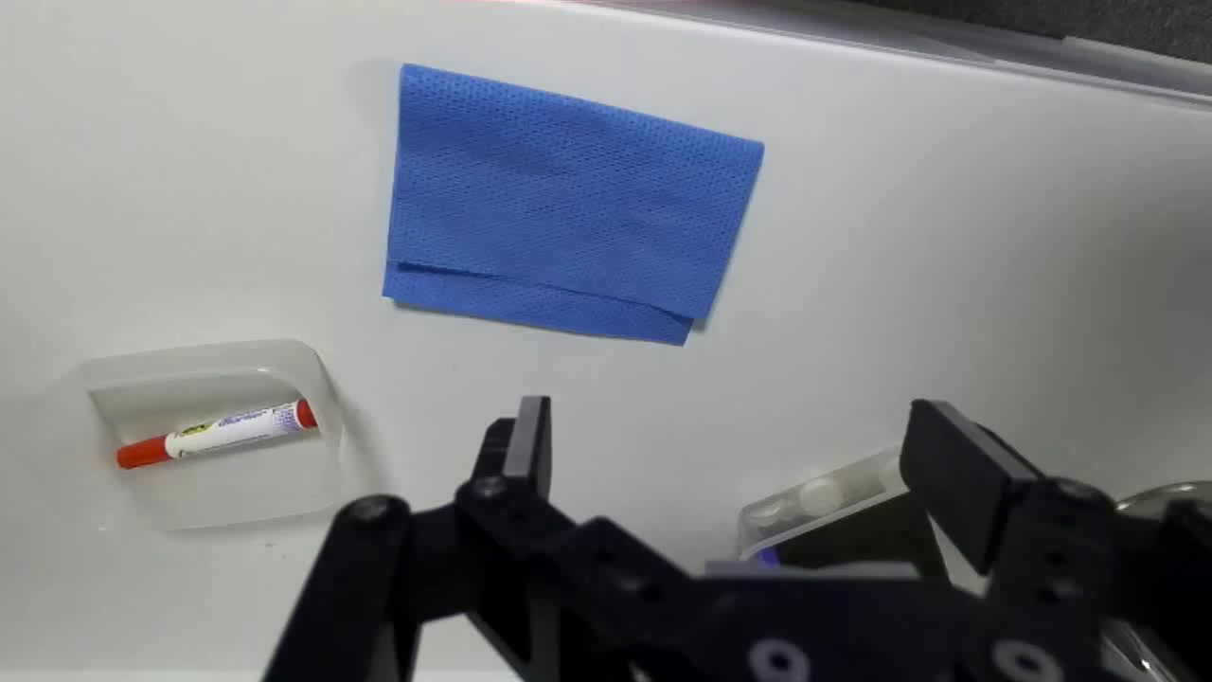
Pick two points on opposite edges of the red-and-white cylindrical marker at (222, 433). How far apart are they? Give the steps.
Physical size ~ 12.3 cm
Opposite edges: (117, 458), (311, 412)
Size in the image = sqrt((311 - 117)**2 + (458 - 412)**2) = 199 px
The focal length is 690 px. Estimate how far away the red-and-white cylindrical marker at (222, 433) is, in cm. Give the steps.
Distance = focal length * physical size / size in the image = 690 * 12.3 / 199 = 42.6 cm
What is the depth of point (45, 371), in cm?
40.9
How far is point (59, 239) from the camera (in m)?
0.367
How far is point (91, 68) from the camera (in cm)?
32.6
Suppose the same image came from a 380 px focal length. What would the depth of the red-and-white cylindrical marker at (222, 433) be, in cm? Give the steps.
Distance = focal length * physical size / size in the image = 380 * 12.3 / 199 = 23.5 cm
